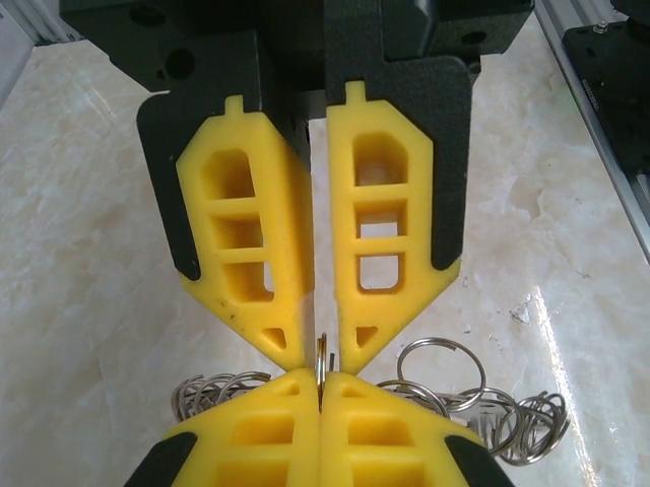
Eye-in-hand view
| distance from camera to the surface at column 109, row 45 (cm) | 8.5 |
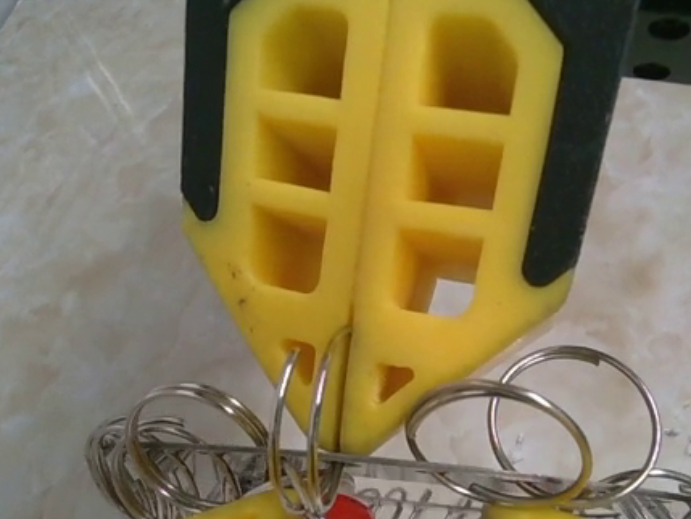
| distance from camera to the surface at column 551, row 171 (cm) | 6.8 |
